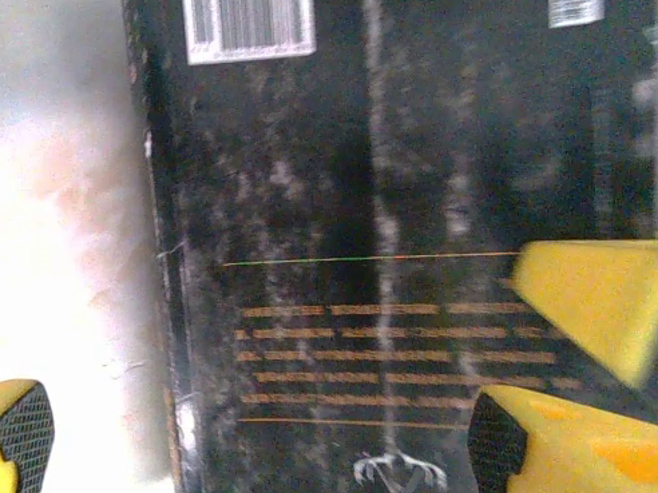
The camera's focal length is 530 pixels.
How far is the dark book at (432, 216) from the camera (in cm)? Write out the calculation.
True span ≈ 14.3 cm
Endpoints: (159, 240), (653, 197)
Span in pixels = √((653 - 159)² + (240 - 197)²) = 496 px
Distance from the camera = focal length × true span / span in pixels = 530 × 14.3 / 496 = 15.3 cm
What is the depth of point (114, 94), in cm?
19.4
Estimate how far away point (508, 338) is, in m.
0.155
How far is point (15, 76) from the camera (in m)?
0.175
